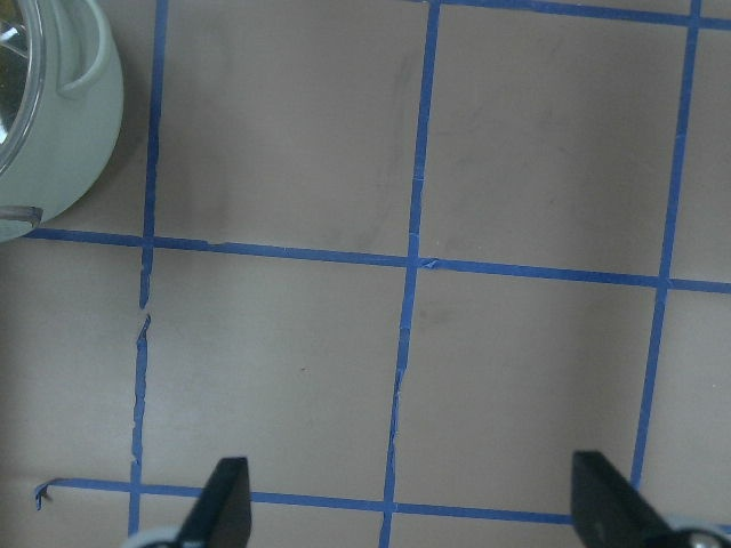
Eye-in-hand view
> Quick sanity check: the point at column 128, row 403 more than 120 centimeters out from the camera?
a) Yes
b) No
b)
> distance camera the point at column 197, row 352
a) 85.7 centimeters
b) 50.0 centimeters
b)
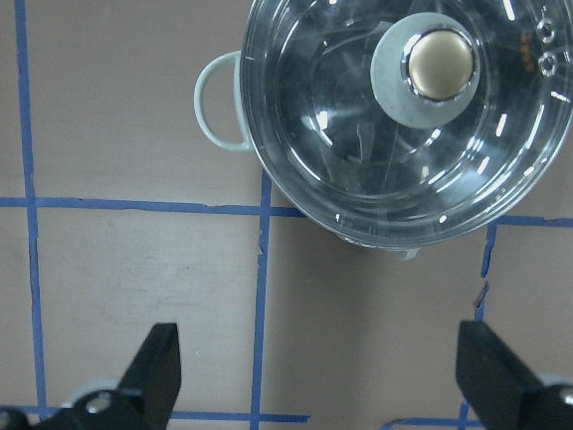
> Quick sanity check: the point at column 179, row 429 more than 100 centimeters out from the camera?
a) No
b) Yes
a)
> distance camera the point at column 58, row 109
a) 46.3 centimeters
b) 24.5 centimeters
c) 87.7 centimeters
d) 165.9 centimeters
a)
